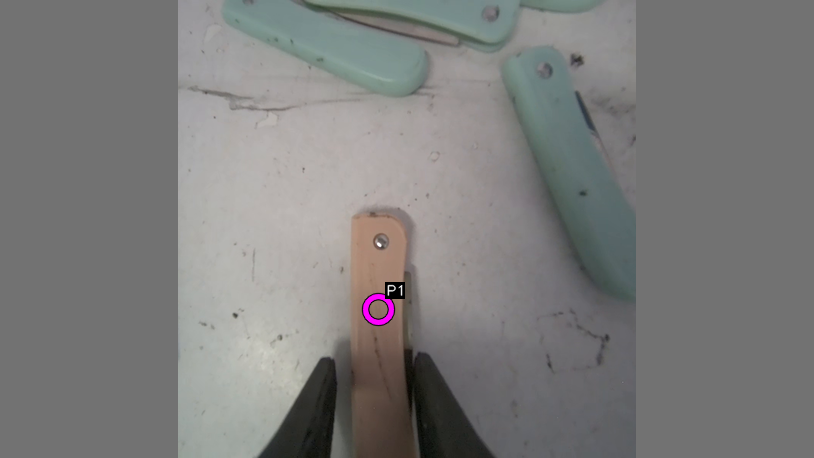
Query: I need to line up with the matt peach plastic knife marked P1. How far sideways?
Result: right by 0.2 cm
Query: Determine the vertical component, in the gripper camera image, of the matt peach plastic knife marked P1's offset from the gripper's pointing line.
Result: up by 2.2 cm
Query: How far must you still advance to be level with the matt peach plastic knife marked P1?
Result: 0.7 cm
